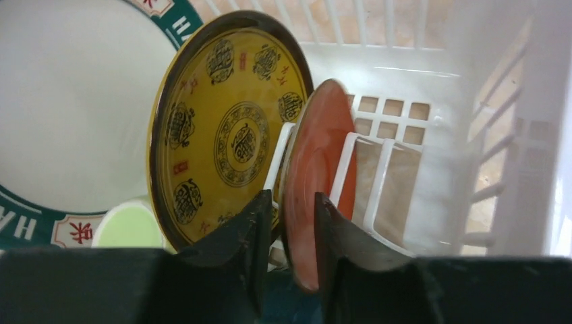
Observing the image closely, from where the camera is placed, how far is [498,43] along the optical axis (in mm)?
161

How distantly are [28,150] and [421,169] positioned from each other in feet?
0.749

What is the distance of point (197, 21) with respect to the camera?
23.6cm

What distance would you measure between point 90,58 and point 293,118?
143mm

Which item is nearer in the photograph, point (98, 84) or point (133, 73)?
point (98, 84)

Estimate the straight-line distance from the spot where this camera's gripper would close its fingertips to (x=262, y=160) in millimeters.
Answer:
64

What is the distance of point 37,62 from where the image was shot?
164 millimetres

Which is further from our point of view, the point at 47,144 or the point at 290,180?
the point at 47,144

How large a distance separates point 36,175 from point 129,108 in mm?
75

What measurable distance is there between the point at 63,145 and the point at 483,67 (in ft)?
0.893

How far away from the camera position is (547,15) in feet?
0.350

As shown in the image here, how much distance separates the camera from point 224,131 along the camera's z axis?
0.556ft

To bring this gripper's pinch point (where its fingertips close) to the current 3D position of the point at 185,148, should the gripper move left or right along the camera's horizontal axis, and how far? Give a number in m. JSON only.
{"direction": "left", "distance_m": 0.052}

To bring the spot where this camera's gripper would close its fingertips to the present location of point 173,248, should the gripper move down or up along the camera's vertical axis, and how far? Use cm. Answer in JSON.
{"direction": "down", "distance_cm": 2.5}

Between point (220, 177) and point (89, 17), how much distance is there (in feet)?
0.433

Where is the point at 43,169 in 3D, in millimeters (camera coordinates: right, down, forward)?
(-150, 5, 174)

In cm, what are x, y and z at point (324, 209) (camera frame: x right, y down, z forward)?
(1.3, 1.9, 11.4)

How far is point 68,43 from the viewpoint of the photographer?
0.176 meters

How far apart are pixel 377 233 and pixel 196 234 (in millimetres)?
106

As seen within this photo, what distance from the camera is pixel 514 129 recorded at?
0.112m

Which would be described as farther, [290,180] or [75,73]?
[75,73]

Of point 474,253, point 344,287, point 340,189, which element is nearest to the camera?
point 344,287

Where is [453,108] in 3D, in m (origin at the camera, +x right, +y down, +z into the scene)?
(0.121, -0.040, 0.215)

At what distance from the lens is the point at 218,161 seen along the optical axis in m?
0.169

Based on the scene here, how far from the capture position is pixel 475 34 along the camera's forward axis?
0.178 m

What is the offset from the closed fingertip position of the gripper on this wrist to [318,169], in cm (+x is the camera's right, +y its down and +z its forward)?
(1.5, -1.5, 1.4)

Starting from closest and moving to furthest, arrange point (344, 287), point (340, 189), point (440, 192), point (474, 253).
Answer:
point (344, 287) < point (474, 253) < point (440, 192) < point (340, 189)
